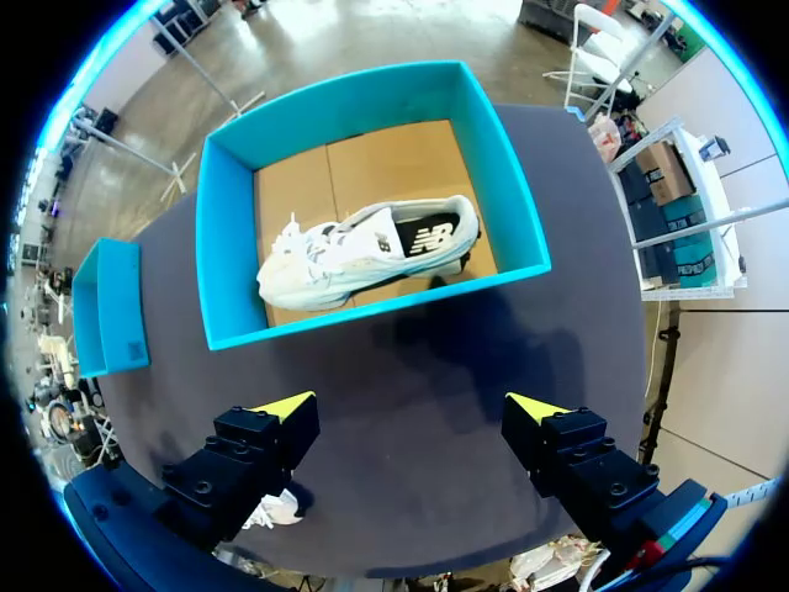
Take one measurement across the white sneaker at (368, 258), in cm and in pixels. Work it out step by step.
Actual size ≈ 8.8 cm
Edge pixels: (361, 209), (373, 288)
Size in the image = √((373 - 361)² + (288 - 209)²) = 80 px
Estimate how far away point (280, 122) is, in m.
0.268
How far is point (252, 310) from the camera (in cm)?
32.2
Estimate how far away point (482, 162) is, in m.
0.296
